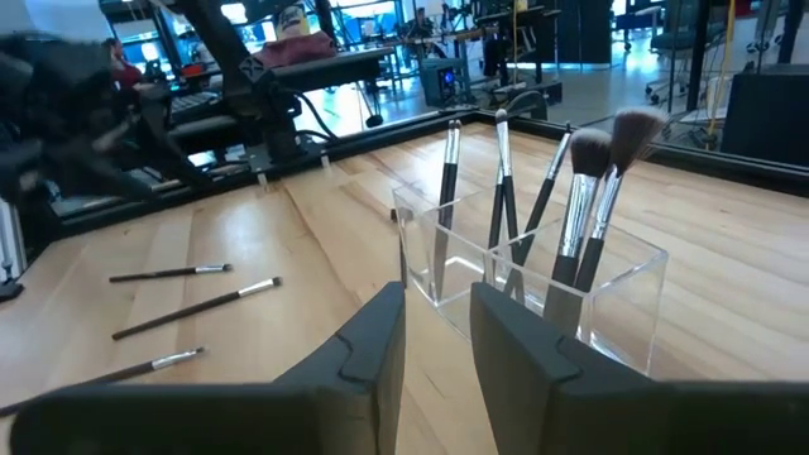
Which side of the thin brush near (453, 133) is the slim makeup brush near (638, 125) on, left or right?
A: right B: left
A
Suppose the camera faces due south. Is the slim makeup brush near (638, 125) on the east or west side of the thin brush near (453, 133)?
A: east B: west
B
